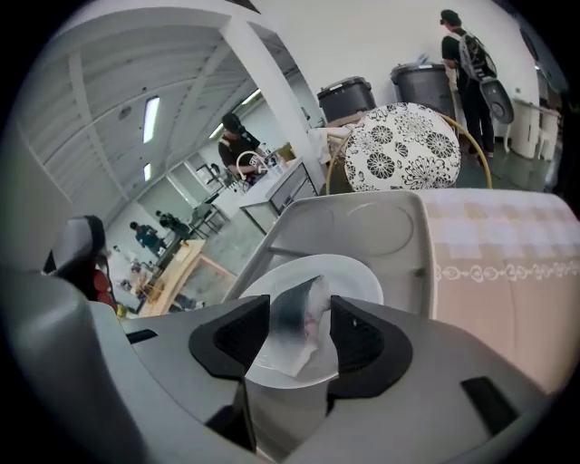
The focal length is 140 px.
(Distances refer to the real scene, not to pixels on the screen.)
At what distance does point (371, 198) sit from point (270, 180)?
109.2 cm

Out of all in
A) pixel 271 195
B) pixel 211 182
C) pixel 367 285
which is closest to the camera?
pixel 367 285

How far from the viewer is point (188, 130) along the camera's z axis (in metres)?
2.664

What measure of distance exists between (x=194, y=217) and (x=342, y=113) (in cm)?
364.4

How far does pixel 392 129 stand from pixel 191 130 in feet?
15.749

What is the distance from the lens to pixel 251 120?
3737 millimetres

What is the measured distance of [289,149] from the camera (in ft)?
13.162

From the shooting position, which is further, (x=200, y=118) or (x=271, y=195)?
(x=200, y=118)

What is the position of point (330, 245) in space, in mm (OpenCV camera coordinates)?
(45, 18, 167)

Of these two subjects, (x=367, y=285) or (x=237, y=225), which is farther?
(x=237, y=225)

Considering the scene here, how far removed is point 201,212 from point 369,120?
3688mm

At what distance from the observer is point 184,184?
3.696 metres

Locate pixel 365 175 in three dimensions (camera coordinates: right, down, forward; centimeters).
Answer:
(25.4, -19.7, 43.5)

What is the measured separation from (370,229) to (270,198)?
922mm

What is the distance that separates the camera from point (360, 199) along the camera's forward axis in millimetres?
186

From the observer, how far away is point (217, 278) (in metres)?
1.883

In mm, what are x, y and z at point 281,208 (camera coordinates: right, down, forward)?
(-105, -178, 1105)

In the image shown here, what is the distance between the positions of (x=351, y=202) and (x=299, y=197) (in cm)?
116.3

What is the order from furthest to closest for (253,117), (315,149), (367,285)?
(253,117), (315,149), (367,285)

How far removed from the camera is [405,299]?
0.291ft

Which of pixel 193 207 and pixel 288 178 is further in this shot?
pixel 193 207

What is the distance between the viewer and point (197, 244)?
1.176 m

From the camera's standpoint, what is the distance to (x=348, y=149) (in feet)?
1.473
